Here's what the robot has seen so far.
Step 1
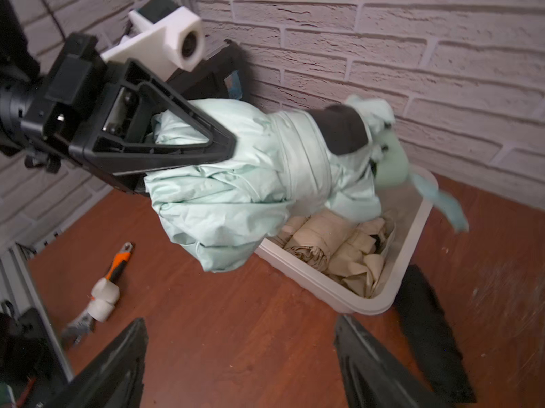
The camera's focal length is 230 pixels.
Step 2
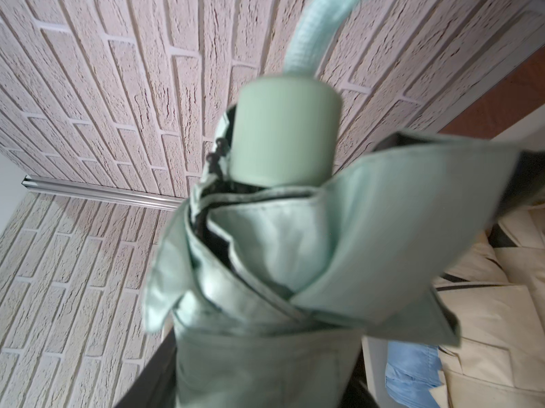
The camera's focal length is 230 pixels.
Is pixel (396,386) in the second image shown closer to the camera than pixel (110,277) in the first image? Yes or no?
Yes
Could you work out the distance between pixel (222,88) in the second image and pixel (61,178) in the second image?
655mm
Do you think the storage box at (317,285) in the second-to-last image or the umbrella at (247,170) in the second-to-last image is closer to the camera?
The umbrella
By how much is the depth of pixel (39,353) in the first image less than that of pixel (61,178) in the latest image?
290mm
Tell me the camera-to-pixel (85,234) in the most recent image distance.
642mm
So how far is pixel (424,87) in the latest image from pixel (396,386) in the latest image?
369mm
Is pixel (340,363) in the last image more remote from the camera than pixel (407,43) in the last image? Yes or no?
No
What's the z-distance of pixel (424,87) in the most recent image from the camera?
375mm
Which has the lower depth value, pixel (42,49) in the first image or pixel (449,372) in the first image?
Pixel (449,372) in the first image
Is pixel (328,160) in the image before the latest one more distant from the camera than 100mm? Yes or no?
Yes
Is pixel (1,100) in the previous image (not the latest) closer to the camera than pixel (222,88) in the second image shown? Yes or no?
Yes
